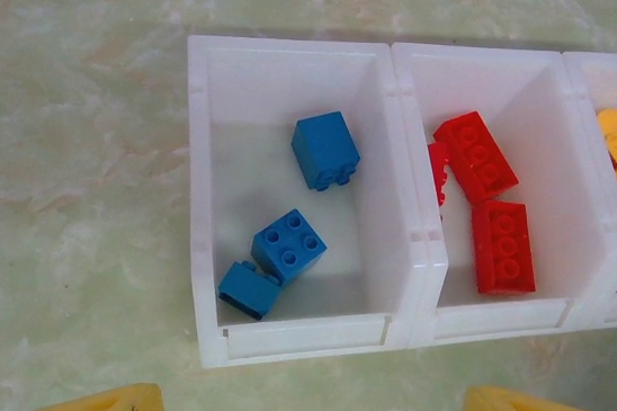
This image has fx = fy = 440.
Q1. Am I closer to the blue lego at pixel (323,145) or to the blue brick at pixel (251,292)?
a. the blue brick b. the blue lego
A1. a

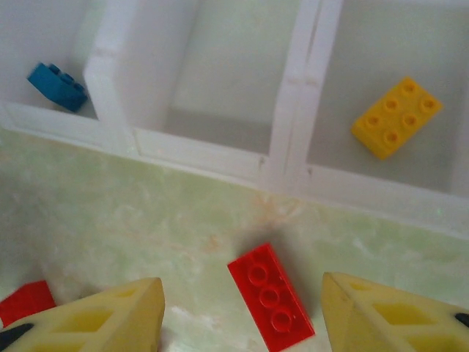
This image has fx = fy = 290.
Q2. Am I closer to the red rectangular plastic lego brick at pixel (279,314) or to the yellow brick at pixel (407,106)?
a. the yellow brick b. the red rectangular plastic lego brick
A2. b

